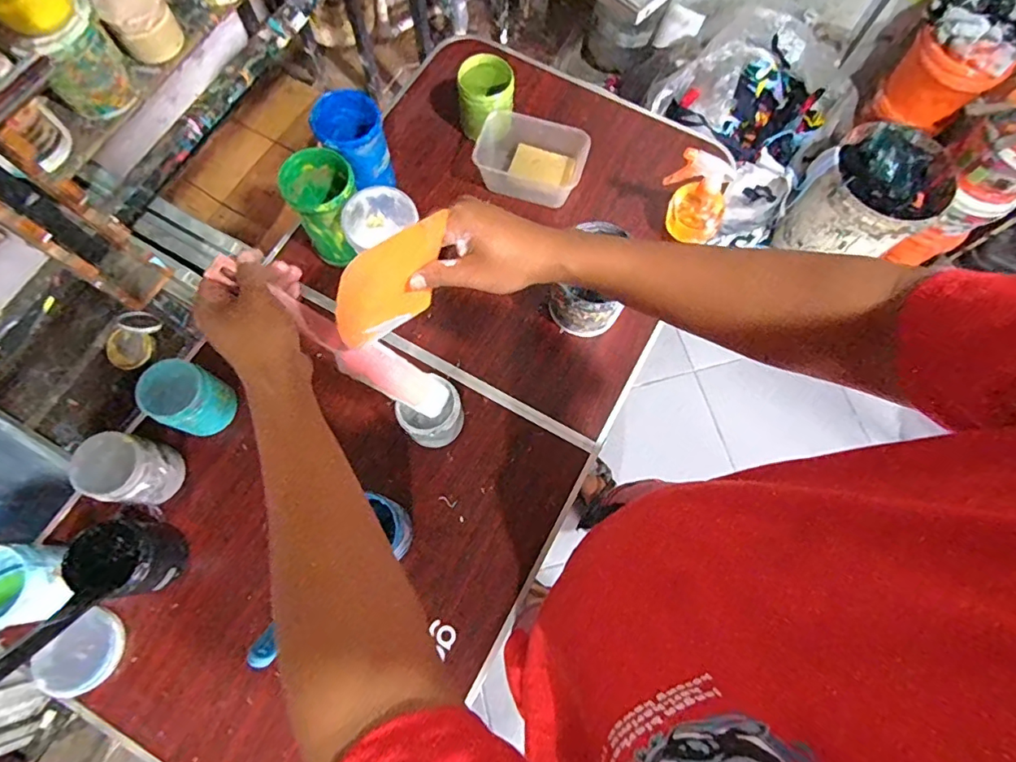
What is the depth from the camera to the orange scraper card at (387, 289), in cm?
41.7
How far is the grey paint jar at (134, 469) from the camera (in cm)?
67.0
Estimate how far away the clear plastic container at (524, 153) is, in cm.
84.7
